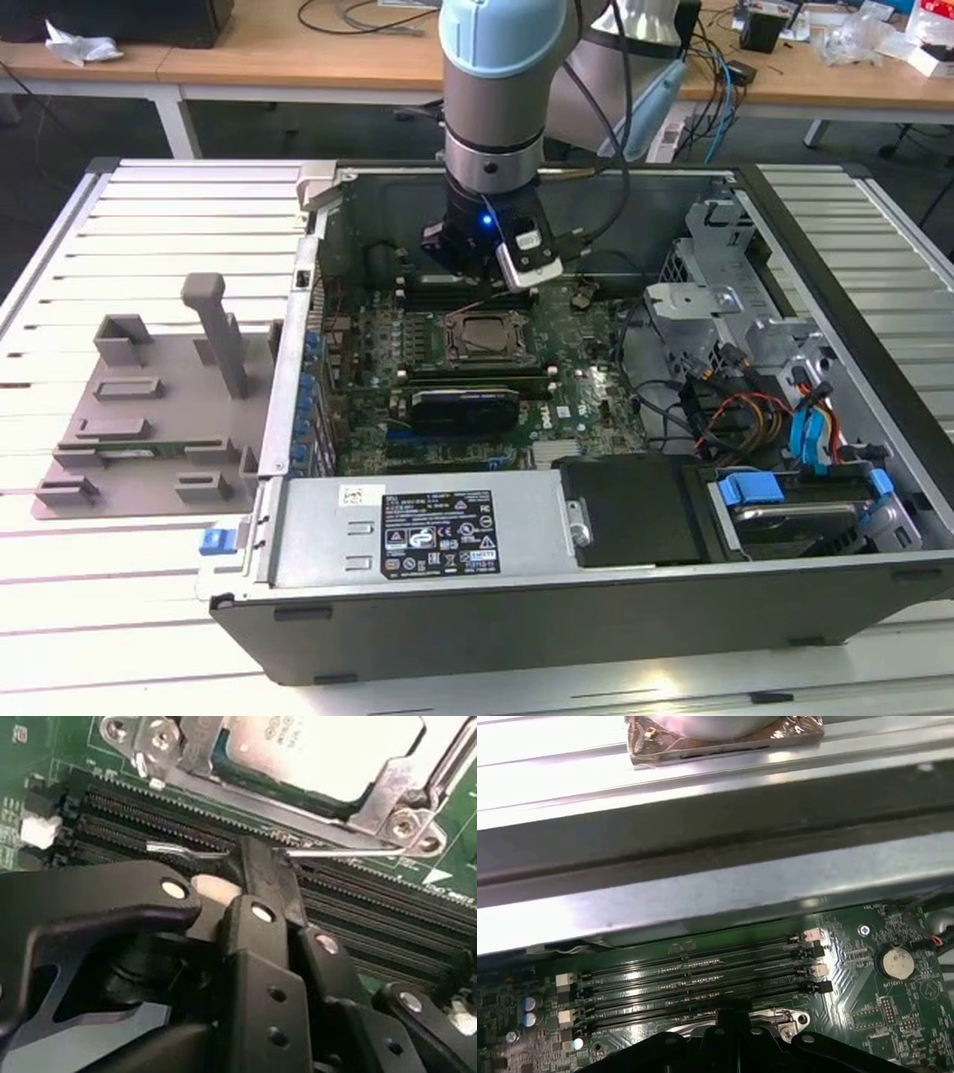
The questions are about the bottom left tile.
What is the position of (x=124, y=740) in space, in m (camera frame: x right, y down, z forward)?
(-0.031, -0.042, 0.162)

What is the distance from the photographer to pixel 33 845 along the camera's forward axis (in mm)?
169

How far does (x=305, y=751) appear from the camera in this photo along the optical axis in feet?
0.501

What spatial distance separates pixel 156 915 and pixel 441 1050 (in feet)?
0.186

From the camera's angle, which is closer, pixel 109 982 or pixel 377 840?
pixel 109 982

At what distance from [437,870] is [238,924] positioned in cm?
9.5

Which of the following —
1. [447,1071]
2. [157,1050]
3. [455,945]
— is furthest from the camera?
[455,945]

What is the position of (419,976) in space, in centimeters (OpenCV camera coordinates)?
(6.3, 2.9, 20.8)

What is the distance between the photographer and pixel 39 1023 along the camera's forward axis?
0.095 m

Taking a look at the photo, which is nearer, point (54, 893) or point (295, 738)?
point (54, 893)

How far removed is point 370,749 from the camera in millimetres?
152

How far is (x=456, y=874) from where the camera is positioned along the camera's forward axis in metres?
0.184

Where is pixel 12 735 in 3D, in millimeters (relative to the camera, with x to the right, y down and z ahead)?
(-64, -45, 165)

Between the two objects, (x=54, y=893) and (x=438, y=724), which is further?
(x=438, y=724)

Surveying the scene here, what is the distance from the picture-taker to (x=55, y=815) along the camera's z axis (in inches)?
6.50

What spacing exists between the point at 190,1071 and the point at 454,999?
0.485 feet

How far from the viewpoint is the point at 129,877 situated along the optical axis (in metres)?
0.107

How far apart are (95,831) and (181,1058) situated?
111 millimetres

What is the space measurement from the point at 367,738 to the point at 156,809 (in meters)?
0.062

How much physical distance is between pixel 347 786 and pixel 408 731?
0.020 m

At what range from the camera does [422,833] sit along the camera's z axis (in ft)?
0.563

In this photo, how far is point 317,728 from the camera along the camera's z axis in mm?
149

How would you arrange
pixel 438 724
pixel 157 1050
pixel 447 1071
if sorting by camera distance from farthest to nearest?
pixel 438 724 > pixel 447 1071 > pixel 157 1050
